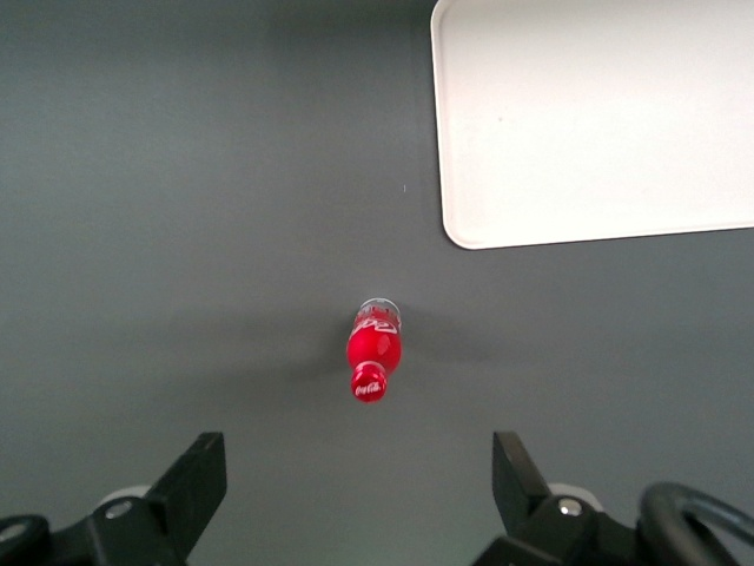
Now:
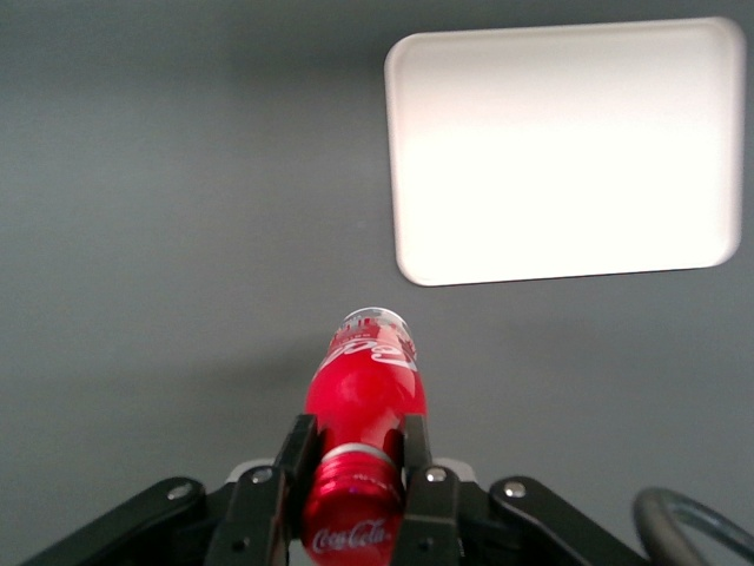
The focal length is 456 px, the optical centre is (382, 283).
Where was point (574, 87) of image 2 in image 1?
[627, 35]
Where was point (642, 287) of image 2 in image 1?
[692, 244]
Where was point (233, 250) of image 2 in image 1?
[281, 217]
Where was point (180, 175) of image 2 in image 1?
[227, 144]
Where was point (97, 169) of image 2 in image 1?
[147, 141]
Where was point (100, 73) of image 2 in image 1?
[144, 44]
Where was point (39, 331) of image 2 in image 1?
[105, 298]
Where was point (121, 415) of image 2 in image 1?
[184, 374]
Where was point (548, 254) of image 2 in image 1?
[594, 213]
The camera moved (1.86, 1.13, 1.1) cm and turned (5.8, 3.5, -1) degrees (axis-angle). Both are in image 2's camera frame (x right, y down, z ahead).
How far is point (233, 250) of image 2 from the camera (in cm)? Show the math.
Match in image 1: (281, 217)
Lens distortion: small
With the camera's turn undone = (281, 217) rotated by (-5.8, -3.5, 1) degrees = (253, 261)
Parallax in x = 253 − 233 = 20 px
Pixels from centre = 253 − 382 = -129 px
Depth = (focal length × move right − pixels from centre × move ahead) / parallax = (456 × 1.86 − (-129) × 1.1) / 20 = (848.16 − (-141.9)) / 20 = 990.06 / 20 = 49.5 cm
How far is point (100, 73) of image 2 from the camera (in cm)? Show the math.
Match in image 1: (144, 44)
Lens distortion: small
With the camera's turn undone = (144, 44) rotated by (-5.8, -3.5, 1) degrees = (124, 89)
Parallax in x = 124 − 100 = 24 px
Pixels from centre = 124 − 382 = -258 px
Depth = (focal length × move right − pixels from centre × move ahead) / parallax = (456 × 1.86 − (-258) × 1.1) / 24 = (848.16 − (-283.8)) / 24 = 1131.96 / 24 = 47.2 cm
